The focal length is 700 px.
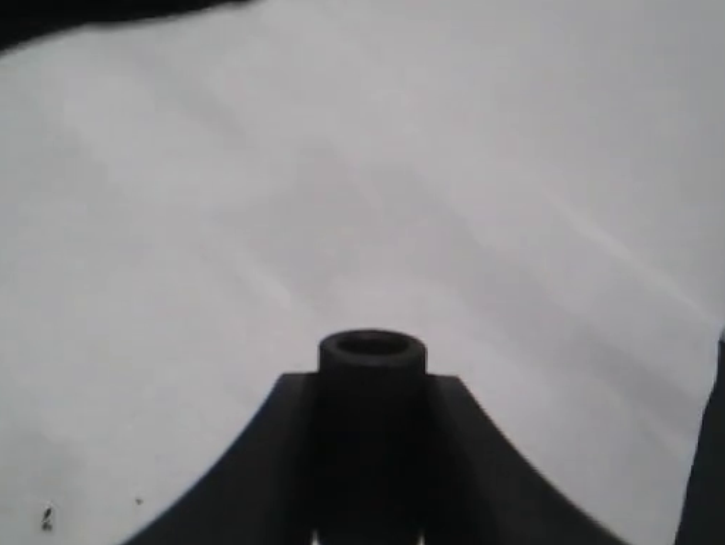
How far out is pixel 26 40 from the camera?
59.9 centimetres

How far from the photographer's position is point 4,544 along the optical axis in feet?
1.136

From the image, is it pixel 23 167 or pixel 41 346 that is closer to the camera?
pixel 41 346

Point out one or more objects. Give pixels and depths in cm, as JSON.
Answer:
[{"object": "white cloth", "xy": [191, 215], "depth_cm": 52.5}, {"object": "black sleeve", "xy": [370, 458], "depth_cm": 10.5}]

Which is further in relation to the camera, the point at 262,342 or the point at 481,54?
the point at 481,54

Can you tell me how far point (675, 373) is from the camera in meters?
0.632

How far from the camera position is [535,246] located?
665mm

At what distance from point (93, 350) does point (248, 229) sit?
0.161 metres

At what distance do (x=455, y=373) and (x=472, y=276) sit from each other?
117 mm

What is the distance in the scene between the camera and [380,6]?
0.668 metres

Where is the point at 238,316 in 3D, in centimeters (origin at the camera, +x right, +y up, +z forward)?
(-8.4, -3.0, 47.7)

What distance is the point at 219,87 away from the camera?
670mm

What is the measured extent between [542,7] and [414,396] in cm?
57.7

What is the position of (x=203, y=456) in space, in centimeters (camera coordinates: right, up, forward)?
(-8.9, -10.3, 40.2)

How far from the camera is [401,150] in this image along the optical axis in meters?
0.711

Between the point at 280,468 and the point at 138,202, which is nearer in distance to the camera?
the point at 280,468

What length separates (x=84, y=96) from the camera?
577mm

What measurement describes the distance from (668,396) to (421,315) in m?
0.232
